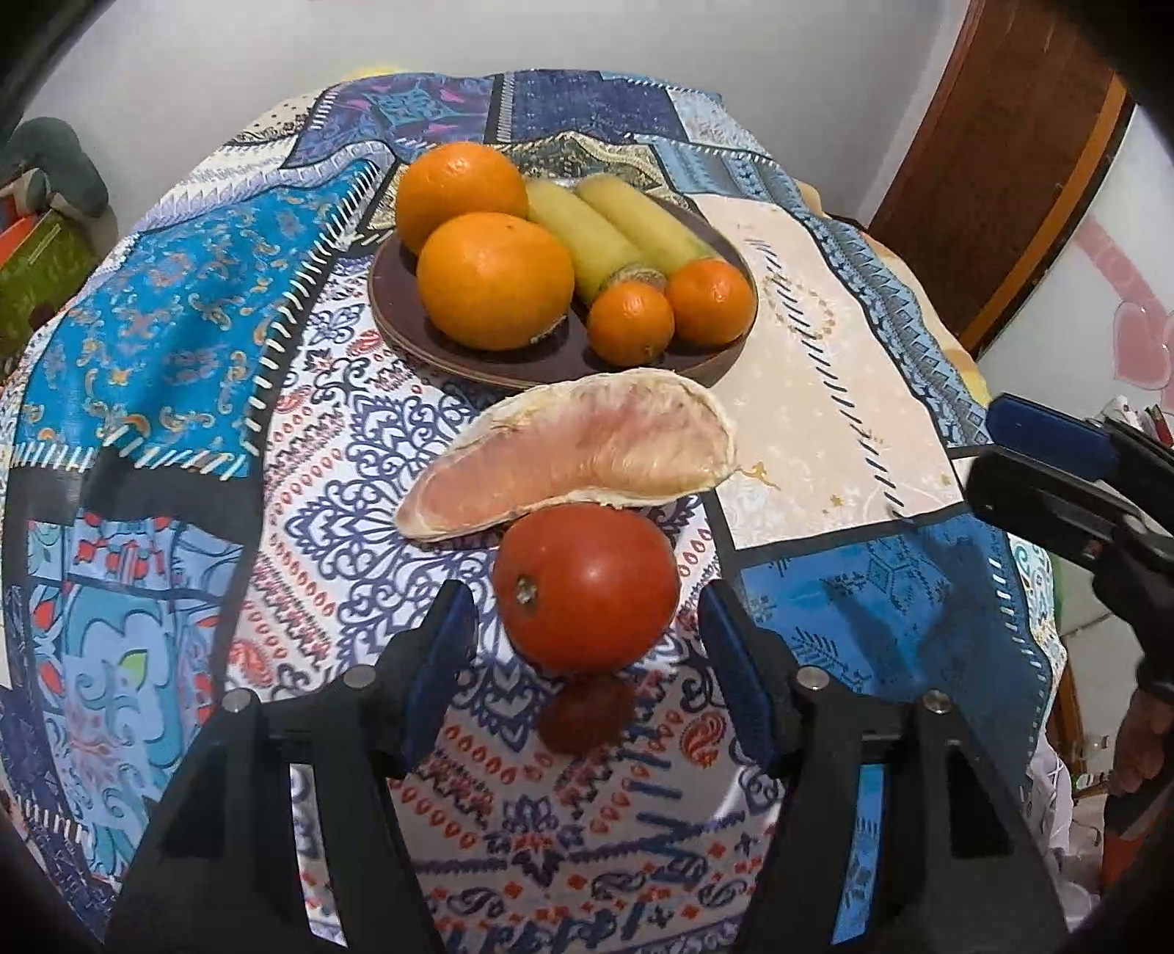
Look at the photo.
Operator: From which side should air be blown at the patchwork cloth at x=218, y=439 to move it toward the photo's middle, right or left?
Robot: left
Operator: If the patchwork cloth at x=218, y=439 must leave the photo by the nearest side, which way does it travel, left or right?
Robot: left
